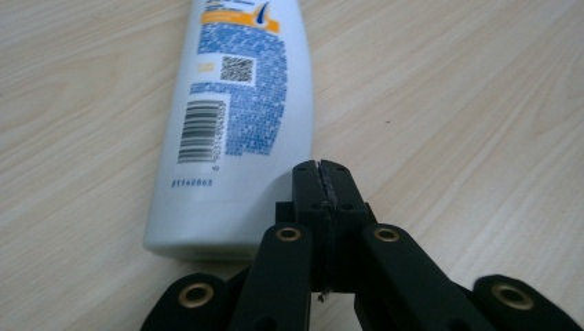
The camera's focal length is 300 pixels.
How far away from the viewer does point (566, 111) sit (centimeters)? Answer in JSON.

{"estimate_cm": 17.3}

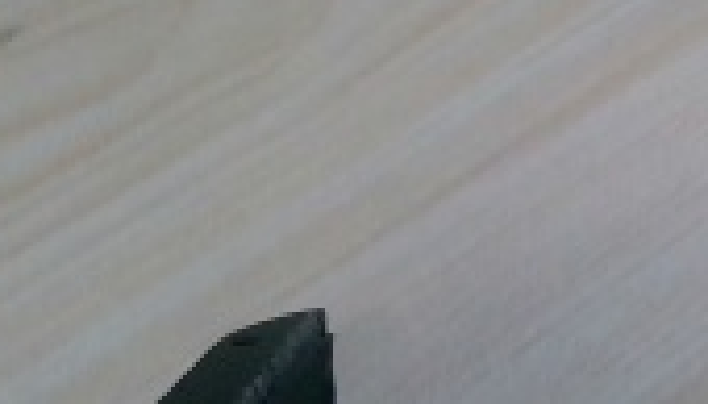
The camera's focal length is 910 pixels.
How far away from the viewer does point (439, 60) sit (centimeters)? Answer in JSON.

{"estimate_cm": 15.4}

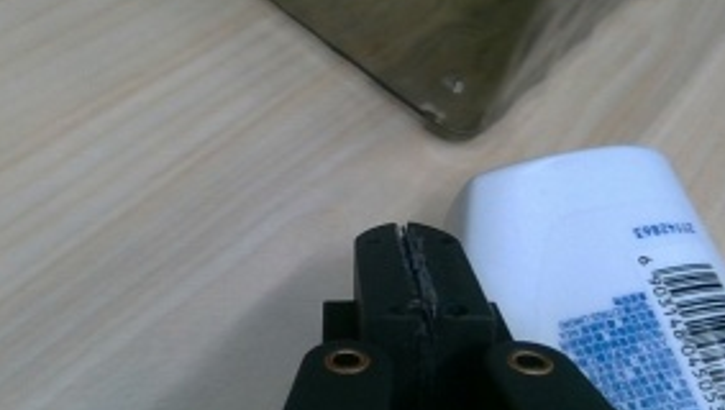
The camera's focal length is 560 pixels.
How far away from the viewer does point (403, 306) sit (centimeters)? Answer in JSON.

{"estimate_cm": 8.0}

